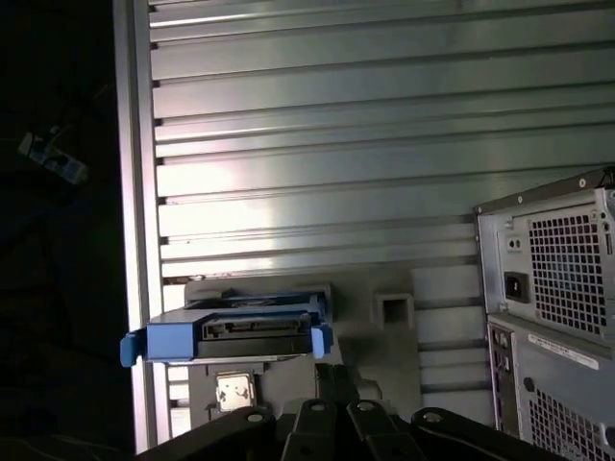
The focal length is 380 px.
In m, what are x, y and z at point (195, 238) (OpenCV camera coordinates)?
(-0.110, 0.003, 0.375)

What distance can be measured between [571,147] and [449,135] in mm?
118

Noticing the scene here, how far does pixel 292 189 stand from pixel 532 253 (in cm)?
21.4

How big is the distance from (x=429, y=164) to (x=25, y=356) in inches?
55.75

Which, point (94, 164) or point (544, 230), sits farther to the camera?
point (94, 164)

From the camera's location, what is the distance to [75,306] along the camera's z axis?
1219mm

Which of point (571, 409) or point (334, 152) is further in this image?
point (334, 152)

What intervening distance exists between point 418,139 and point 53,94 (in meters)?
1.348

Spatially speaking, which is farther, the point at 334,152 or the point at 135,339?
the point at 334,152

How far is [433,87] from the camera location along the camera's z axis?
371mm

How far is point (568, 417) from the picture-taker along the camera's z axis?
0.239m

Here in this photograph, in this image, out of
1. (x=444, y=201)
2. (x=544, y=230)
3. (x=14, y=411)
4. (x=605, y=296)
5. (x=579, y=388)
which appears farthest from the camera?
(x=14, y=411)

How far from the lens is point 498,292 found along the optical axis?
345 mm

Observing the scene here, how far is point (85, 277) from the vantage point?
4.005 feet

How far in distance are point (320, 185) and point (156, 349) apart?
0.718 feet

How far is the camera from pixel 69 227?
4.025 ft

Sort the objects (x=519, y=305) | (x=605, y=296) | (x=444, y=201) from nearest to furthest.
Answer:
(x=605, y=296)
(x=519, y=305)
(x=444, y=201)

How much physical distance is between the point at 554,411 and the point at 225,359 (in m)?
0.223

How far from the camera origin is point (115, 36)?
15.14 inches

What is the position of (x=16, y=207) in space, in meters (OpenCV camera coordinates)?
(-0.952, -0.091, 1.231)

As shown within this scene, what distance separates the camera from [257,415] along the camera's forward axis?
0.355 feet

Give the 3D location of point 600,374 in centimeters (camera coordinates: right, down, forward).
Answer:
(16.2, 7.7, 20.8)

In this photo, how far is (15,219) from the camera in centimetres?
122.9
